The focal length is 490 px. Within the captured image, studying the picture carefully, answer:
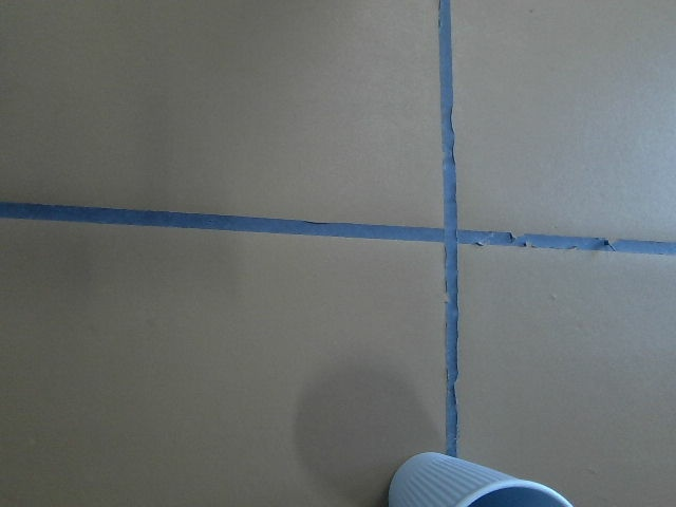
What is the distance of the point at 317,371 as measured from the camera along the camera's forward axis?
0.323 m

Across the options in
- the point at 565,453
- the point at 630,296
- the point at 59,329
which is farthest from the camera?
the point at 630,296

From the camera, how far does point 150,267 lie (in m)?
0.311

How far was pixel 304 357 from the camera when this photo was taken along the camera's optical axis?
0.322 m

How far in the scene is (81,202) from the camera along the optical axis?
1.014 ft

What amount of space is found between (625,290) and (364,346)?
0.685ft

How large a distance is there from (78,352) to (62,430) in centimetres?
4.6

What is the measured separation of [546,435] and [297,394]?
180 mm

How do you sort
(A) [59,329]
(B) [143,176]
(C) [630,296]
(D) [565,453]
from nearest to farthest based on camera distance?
(A) [59,329], (B) [143,176], (D) [565,453], (C) [630,296]

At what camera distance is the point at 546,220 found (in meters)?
0.369

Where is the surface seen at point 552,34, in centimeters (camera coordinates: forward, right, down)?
(39.2, 17.1, -17.8)

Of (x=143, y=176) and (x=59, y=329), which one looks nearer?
(x=59, y=329)

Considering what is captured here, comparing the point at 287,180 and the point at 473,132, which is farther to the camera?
the point at 473,132

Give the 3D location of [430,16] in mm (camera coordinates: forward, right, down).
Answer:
(373, 70, -182)

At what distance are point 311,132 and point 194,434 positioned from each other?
212mm

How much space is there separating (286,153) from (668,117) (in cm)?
31.7

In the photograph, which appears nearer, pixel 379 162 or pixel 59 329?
pixel 59 329

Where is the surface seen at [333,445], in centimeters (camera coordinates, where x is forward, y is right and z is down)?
(31.8, -0.3, 12.2)

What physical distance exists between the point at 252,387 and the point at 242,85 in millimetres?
203

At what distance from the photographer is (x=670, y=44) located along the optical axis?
1.355ft

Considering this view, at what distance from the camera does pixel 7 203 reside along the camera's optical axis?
301mm

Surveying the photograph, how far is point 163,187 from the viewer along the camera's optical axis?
319 millimetres

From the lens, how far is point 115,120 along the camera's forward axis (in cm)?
31.9
